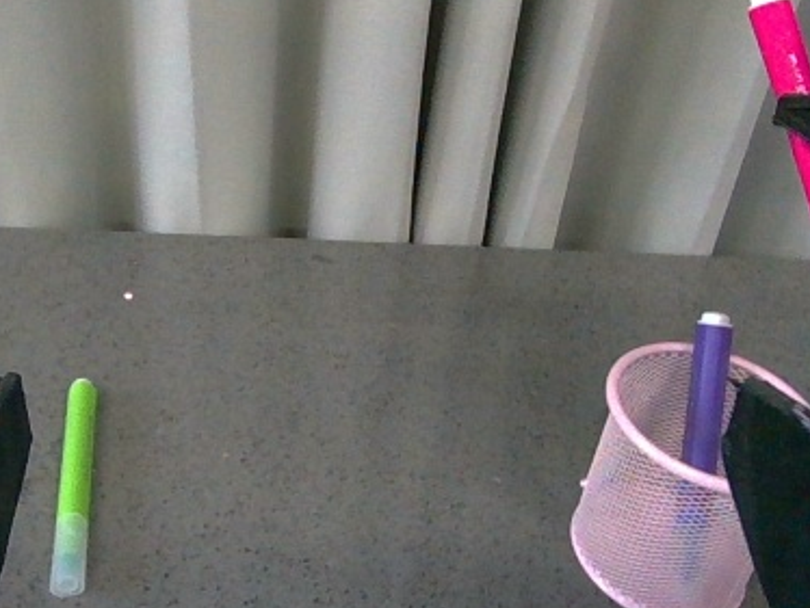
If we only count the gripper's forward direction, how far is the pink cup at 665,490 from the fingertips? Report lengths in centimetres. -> 17 centimetres
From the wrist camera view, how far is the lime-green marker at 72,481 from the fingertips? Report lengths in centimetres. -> 37 centimetres
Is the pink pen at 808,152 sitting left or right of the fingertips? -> right
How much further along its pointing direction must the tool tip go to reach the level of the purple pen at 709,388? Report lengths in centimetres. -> 22 centimetres
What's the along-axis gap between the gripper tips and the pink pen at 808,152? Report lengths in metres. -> 0.20 metres
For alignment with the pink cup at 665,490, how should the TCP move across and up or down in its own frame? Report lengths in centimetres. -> 15 centimetres right, 20 centimetres down
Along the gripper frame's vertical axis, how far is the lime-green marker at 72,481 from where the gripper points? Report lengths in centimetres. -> 25 centimetres down
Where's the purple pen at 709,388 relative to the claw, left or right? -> right
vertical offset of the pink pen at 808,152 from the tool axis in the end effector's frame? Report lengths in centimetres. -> 6 centimetres down
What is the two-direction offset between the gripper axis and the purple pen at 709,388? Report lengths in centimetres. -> 18 centimetres right, 18 centimetres down
